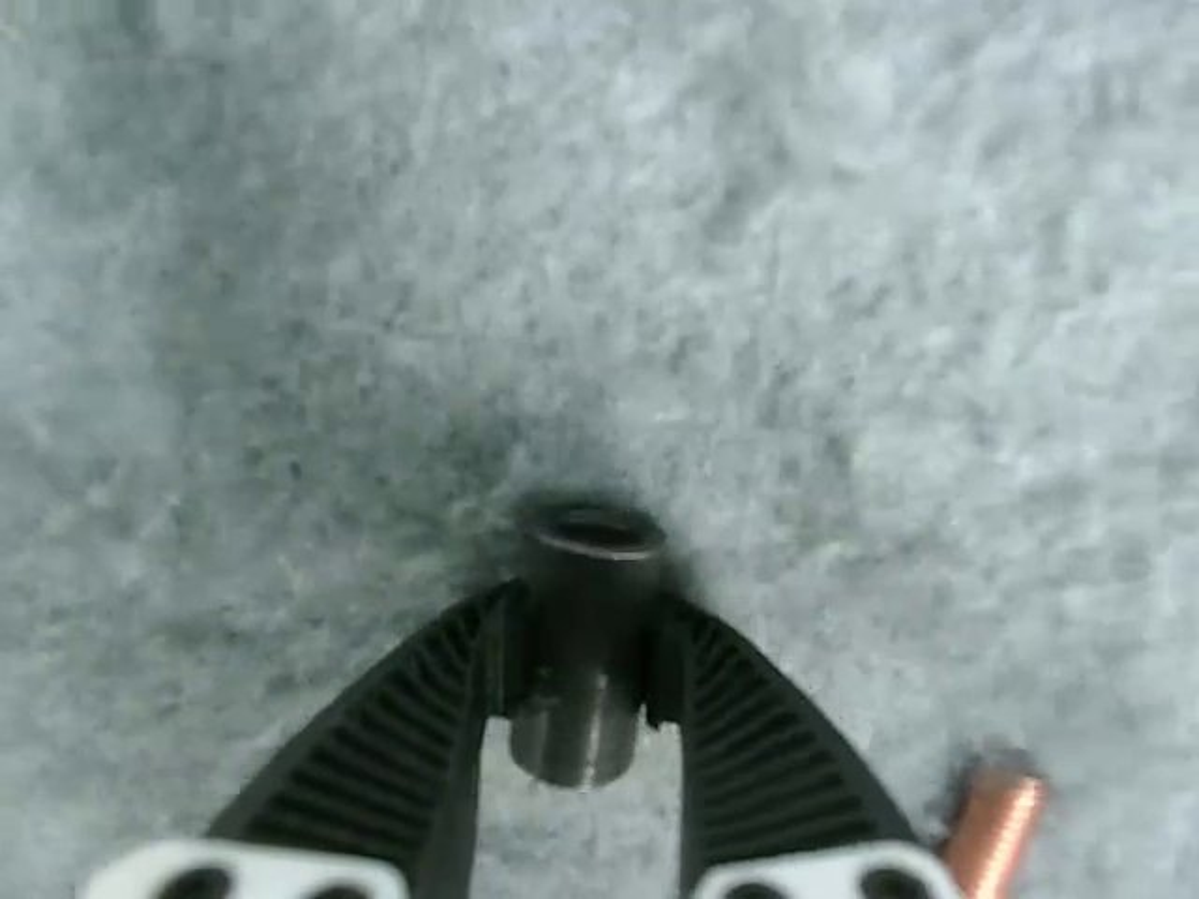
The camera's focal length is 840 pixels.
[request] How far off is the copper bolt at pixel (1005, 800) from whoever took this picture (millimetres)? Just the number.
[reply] 107
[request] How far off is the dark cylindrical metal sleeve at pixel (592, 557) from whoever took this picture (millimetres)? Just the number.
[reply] 101
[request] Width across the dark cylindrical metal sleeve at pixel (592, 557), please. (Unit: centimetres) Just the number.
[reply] 1.5
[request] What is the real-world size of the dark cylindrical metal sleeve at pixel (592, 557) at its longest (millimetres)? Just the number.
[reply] 36
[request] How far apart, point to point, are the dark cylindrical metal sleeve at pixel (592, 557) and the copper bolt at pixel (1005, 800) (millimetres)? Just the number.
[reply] 61
